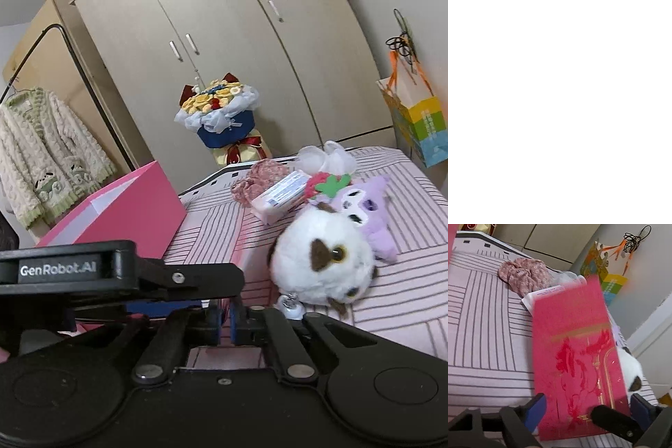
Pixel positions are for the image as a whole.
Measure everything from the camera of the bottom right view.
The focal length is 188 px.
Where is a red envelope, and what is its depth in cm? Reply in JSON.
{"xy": [577, 361], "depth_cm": 18.5}
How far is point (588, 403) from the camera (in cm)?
16.7
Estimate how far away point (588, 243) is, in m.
1.010
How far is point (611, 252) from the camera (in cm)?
72.4
